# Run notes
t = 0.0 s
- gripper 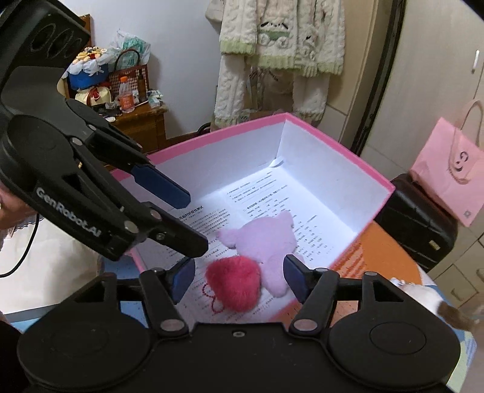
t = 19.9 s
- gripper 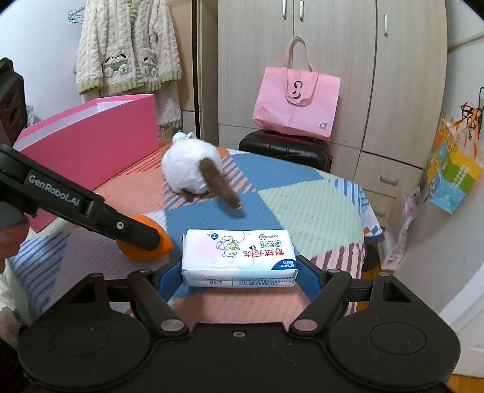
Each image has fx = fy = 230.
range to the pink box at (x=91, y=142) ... 0.259 meters.
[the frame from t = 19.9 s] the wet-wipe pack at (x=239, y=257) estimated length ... 0.069 meters.
